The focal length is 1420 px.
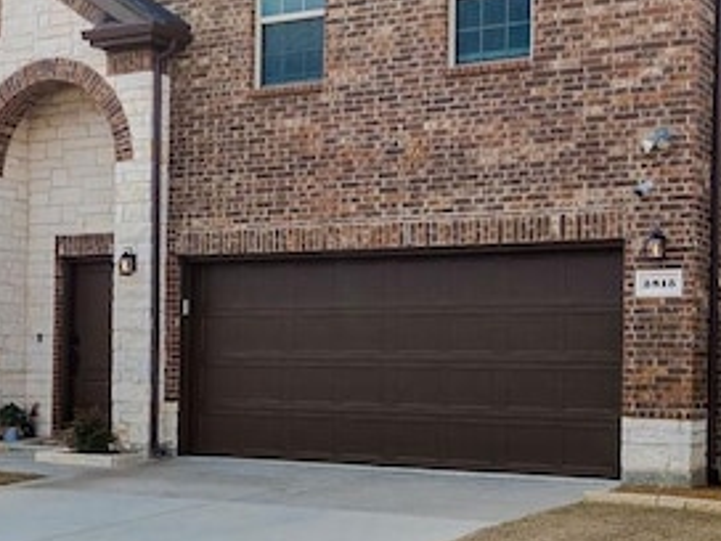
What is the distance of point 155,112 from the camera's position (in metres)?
15.5

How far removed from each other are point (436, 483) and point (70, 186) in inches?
246

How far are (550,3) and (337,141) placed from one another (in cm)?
260

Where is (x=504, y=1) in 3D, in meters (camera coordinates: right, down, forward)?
(1.43, -2.67, 14.03)

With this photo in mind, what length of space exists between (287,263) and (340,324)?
918mm

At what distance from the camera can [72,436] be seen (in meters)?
15.2

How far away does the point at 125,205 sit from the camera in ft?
51.2

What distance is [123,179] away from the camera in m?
15.7

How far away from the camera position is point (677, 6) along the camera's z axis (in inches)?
514

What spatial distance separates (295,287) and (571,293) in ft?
10.1

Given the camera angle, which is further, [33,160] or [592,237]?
[33,160]

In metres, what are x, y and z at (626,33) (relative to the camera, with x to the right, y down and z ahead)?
(2.48, -2.22, 13.28)

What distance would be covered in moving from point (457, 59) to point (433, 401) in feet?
11.3

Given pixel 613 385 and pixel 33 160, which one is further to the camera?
pixel 33 160

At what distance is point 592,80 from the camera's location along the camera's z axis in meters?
13.4

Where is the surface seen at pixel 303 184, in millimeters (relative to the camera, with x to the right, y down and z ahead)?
(-601, -908, 14848)

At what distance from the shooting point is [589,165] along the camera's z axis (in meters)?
13.4

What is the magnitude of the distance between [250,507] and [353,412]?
3133mm

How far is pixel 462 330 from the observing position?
14.1 metres

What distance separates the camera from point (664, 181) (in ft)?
42.8

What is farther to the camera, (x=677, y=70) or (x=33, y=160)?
(x=33, y=160)
